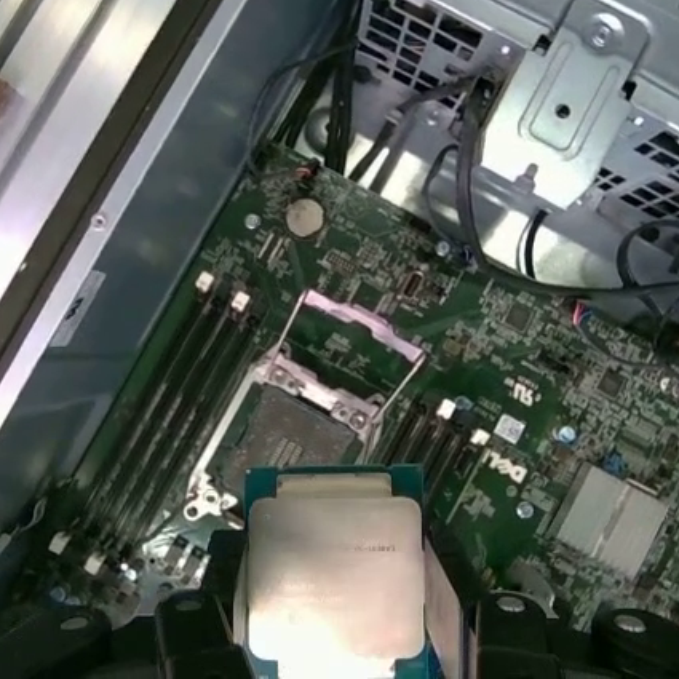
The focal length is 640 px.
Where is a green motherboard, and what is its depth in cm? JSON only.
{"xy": [582, 470], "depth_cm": 31.9}
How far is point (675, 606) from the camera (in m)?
0.318
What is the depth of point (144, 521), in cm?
32.2
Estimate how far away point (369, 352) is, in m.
0.329
